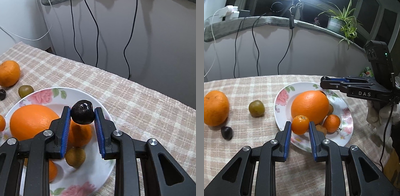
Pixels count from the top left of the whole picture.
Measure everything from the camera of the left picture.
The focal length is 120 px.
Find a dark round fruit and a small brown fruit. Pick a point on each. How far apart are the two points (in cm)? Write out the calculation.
Dark round fruit: pixel (82, 114), depth ≈ 10.8 cm
Small brown fruit: pixel (75, 157), depth ≈ 12.0 cm
Gap in the image plane ≈ 6.0 cm
Depth gap = 12.0 - 10.8 = 1.2 cm
Distance = sqrt(gap in the image plane^2 + depth gap^2) = sqrt(6.0^2 + 1.2^2) = 6.1 cm
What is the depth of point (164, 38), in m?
0.257
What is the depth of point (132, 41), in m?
0.341
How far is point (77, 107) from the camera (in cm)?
11.2
